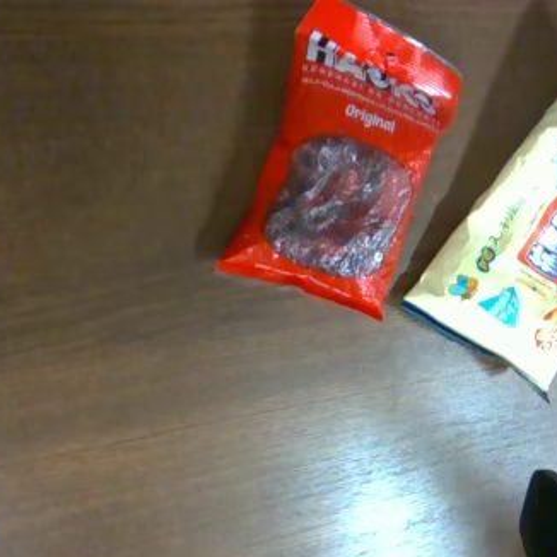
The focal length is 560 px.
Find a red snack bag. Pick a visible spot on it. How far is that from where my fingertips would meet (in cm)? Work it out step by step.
Where the fingertips would meet: pixel (248, 504), depth ~ 9.5 cm
Red snack bag: pixel (373, 91), depth ~ 31.1 cm
Ahead = object depth - fingertip depth = 31.1 - 9.5 = 21.6 cm
Right of the fingertips ~ 6.8 cm
Down from the fingertips ~ -15.6 cm
Straight-line distance = sqrt(ahead**2 + right**2 + down**2) = sqrt(21.6**2 + 6.8**2 + (-15.6)**2) = 27.5 cm
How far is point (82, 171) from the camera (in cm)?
30.8
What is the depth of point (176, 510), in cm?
35.8
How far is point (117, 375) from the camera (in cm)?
33.2
